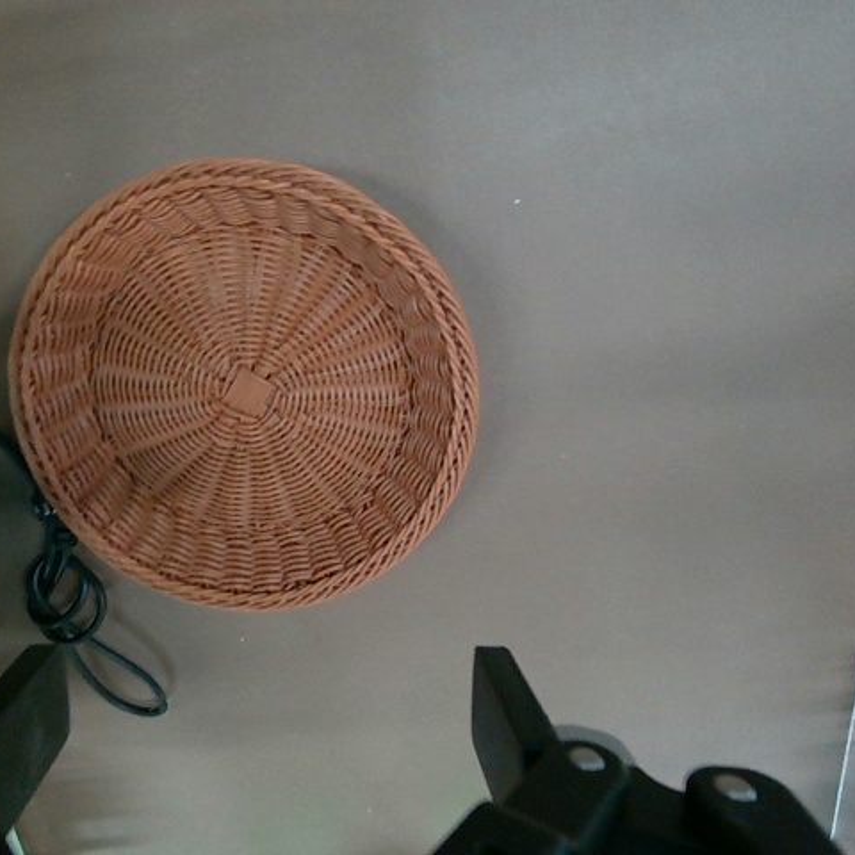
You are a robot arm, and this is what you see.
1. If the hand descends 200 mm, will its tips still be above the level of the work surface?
yes
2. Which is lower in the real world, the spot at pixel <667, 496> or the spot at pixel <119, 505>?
the spot at pixel <667, 496>
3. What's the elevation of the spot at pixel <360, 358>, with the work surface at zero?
16 mm
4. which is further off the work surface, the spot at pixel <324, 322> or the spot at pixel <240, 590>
the spot at pixel <240, 590>
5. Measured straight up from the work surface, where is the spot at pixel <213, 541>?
21 mm
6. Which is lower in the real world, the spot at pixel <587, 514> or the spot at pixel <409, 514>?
the spot at pixel <587, 514>
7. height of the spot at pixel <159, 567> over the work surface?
49 mm
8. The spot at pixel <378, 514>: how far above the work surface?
33 mm
